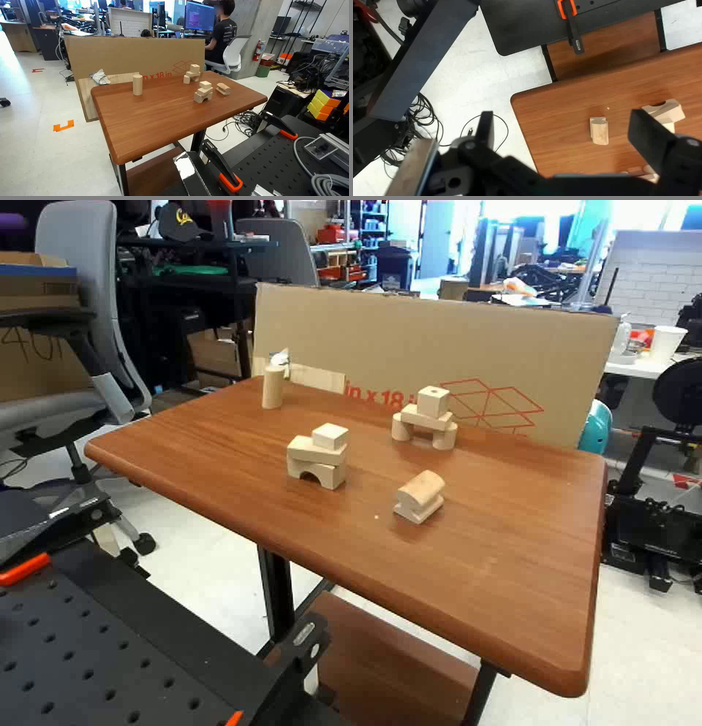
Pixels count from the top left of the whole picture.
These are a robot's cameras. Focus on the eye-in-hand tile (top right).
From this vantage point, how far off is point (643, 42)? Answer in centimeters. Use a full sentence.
The camera sees point (643, 42) at a depth of 119.4 centimeters.
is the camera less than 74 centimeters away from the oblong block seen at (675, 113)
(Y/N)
Y
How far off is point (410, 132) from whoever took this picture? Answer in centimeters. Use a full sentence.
The distance between the lens and point (410, 132) is 158.0 centimeters.
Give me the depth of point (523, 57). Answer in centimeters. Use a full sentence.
The depth of point (523, 57) is 134.9 centimeters.
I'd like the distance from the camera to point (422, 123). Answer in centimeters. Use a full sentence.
From the lens, point (422, 123) is about 158.7 centimeters away.
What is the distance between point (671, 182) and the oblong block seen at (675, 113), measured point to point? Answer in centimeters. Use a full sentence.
From point (671, 182) to the oblong block seen at (675, 113) it is 46.0 centimeters.
